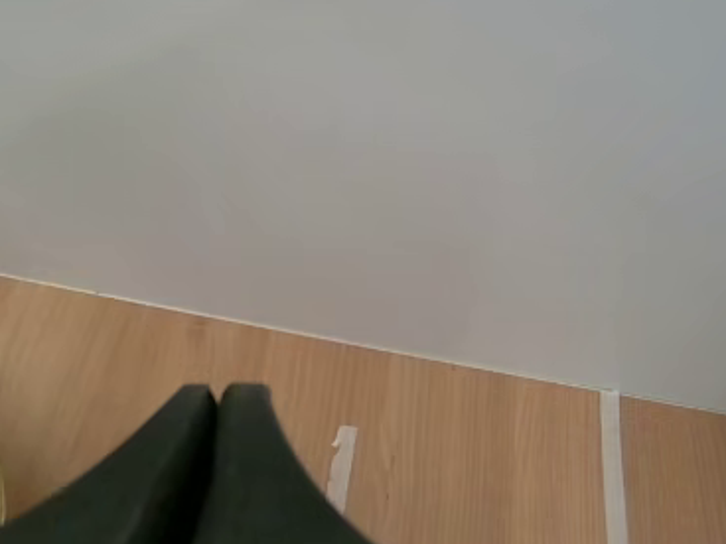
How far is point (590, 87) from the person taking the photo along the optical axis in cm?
32.5

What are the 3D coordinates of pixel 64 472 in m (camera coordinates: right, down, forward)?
(-0.179, 0.119, 0.454)

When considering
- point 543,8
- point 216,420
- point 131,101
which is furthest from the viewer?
point 131,101

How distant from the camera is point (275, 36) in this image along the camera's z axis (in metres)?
0.325

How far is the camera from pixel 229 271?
18.83 inches

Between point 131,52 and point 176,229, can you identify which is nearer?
point 131,52

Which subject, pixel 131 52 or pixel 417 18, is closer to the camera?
pixel 417 18

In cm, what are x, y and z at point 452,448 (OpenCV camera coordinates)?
(5.4, 10.8, 48.5)

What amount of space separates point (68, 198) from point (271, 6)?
0.202 metres

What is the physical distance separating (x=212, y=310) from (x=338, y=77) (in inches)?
9.12

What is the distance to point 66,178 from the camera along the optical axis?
428 mm

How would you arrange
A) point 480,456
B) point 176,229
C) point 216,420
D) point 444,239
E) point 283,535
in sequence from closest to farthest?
1. point 283,535
2. point 216,420
3. point 444,239
4. point 176,229
5. point 480,456

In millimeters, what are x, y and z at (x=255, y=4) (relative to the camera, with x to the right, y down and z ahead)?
(-46, -114, 314)

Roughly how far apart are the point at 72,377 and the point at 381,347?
0.668 ft

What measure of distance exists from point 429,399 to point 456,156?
0.192 m

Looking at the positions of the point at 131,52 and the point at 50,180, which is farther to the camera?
the point at 50,180

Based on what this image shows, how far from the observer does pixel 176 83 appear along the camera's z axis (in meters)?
0.357

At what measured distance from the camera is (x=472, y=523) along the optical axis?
46.0cm

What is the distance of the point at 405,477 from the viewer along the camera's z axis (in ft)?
1.550

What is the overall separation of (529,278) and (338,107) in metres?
0.155

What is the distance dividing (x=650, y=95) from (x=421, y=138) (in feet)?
0.332

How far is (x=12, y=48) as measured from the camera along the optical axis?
0.353 metres

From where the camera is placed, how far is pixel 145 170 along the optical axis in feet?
1.353
